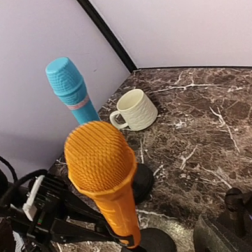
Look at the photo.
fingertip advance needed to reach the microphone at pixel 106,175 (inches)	1.8
